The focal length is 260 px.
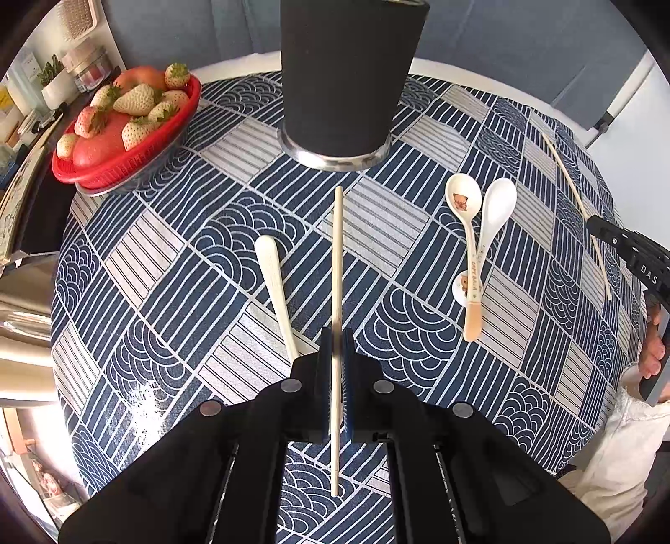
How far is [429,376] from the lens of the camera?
0.17 m

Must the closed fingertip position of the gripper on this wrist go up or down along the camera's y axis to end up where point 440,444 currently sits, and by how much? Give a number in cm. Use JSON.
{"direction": "down", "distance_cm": 1.7}

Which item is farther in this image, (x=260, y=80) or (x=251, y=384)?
(x=260, y=80)

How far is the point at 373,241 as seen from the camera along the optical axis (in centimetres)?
20.5

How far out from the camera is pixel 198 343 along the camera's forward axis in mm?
168

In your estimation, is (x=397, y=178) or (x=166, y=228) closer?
(x=166, y=228)

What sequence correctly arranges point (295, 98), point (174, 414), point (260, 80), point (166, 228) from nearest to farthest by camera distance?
point (174, 414)
point (295, 98)
point (166, 228)
point (260, 80)

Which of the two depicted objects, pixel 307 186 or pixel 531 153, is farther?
pixel 531 153

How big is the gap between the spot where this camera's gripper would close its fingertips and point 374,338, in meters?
0.06

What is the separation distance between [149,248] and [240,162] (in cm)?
11.8

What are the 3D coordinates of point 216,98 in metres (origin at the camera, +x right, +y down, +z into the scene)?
(-0.153, -0.226, 0.254)

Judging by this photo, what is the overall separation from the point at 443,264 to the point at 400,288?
46mm

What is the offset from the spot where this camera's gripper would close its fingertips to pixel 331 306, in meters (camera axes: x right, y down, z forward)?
(-0.002, -0.010, 0.056)

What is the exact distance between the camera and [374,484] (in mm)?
144

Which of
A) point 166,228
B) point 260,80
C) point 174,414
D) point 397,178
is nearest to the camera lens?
point 174,414

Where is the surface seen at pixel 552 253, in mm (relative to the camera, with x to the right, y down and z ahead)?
(261, -23, 225)

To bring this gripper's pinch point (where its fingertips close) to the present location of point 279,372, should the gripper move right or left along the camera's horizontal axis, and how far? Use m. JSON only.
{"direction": "left", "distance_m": 0.038}

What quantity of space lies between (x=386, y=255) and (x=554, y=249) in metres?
0.23

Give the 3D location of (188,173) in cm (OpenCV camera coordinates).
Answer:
(-14.3, -9.7, 21.1)

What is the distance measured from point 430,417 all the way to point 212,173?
0.25m

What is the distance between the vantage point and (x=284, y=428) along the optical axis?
0.205 ft

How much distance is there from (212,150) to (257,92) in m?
0.11

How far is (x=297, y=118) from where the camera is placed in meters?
0.19

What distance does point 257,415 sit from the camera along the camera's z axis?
0.06 m

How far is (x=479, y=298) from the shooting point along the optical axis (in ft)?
0.61

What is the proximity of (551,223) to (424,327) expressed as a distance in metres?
0.24

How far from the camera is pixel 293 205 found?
0.21 meters
